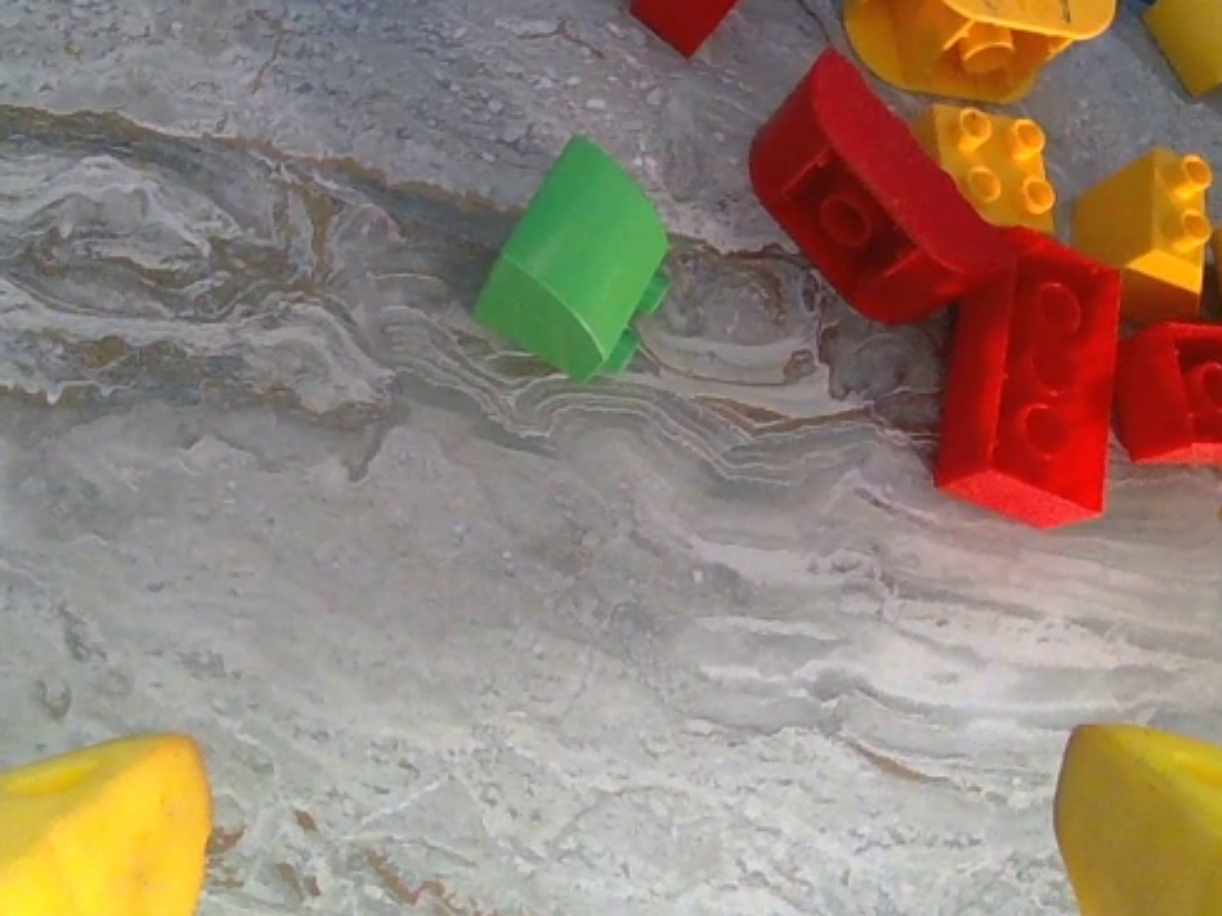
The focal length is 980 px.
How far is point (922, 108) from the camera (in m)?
0.26
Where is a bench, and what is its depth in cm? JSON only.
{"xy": [307, 568], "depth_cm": 18.2}
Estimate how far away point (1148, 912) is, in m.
0.08
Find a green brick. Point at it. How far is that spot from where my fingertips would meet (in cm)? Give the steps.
Where the fingertips would meet: at (628, 787), depth: about 9.3 cm
Green brick: at (578, 262), depth: about 18.5 cm
Forward = object depth - fingertip depth = 18.5 - 9.3 = 9.2 cm
Right of the fingertips: about -0.8 cm
Down from the fingertips: about -6.5 cm
Distance = sqrt(forward^2 + right^2 + down^2) = sqrt(9.2^2 + (-0.8)^2 + (-6.5)^2) = 11.3 cm
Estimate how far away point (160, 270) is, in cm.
18.9
